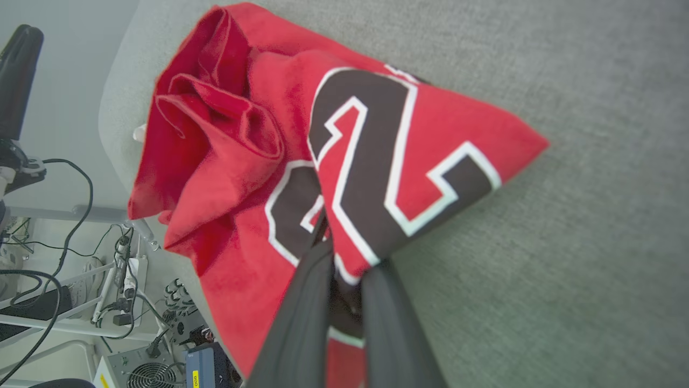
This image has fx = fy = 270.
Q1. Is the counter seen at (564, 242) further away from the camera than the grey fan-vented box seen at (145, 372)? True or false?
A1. False.

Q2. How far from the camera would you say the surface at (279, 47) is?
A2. I'd say 15.9 cm.

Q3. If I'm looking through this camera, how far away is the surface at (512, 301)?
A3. The camera is 9.4 cm from the surface at (512, 301).

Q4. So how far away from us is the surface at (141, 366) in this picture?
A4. Depth: 70.8 cm.

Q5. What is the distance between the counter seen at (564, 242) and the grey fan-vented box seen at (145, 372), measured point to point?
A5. Just about 100.4 cm.

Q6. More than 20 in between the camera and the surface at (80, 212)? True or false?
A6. True.

